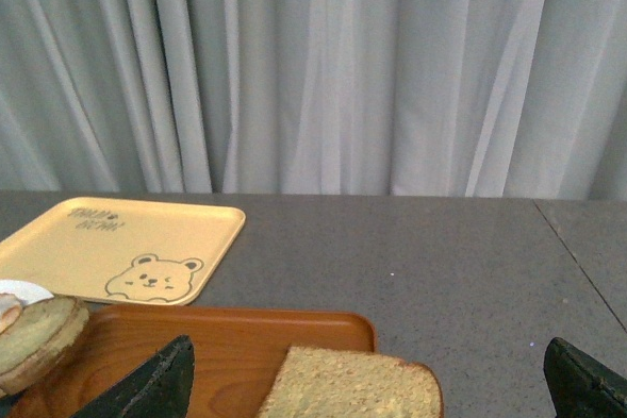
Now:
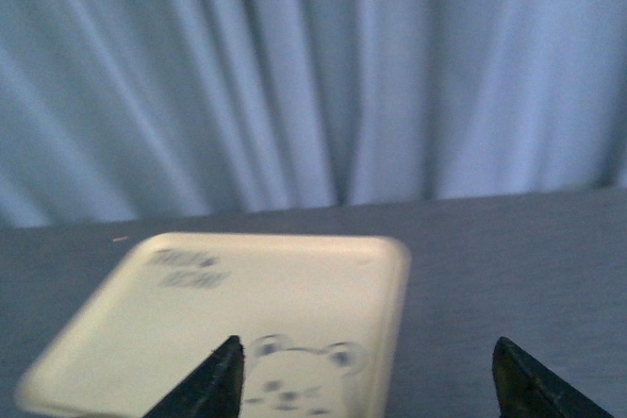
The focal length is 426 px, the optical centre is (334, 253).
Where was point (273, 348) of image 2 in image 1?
[147, 260]
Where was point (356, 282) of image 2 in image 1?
[211, 231]
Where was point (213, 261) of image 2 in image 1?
[116, 216]
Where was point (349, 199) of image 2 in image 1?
[221, 188]
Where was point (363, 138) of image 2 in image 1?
[230, 145]
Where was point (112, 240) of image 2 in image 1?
[39, 201]
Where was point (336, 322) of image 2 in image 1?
[192, 249]
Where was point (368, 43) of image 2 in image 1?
[232, 85]
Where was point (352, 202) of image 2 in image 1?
[223, 191]
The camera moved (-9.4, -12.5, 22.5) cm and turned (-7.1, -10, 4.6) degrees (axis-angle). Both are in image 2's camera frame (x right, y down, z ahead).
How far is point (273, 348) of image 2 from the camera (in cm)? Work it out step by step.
Same point in image 1: (147, 260)
Lens distortion: small
Without the rotation = (147, 260) rotated by (7.1, 10, -4.6) degrees = (229, 219)
Disparity in y = 219 − 348 = -129 px
Pixels from centre = 219 − 253 = -34 px
Depth = (focal length × move down − pixels from centre × move ahead) ÷ disparity = (426 × (-12.5) − (-34) × 22.5) ÷ (-129) = (-5325 − (-765)) ÷ (-129) = -4560 ÷ (-129) = 35.3 cm
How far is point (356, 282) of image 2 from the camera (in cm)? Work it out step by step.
Same point in image 1: (211, 231)
Lens distortion: small
Without the rotation = (211, 231) rotated by (7.1, 10, -4.6) degrees = (284, 186)
Disparity in y = 186 − 282 = -96 px
Pixels from centre = 186 − 253 = -67 px
Depth = (focal length × move down − pixels from centre × move ahead) ÷ disparity = (426 × (-12.5) − (-67) × 22.5) ÷ (-96) = (-5325 − (-1507.5)) ÷ (-96) = -3817.5 ÷ (-96) = 39.8 cm
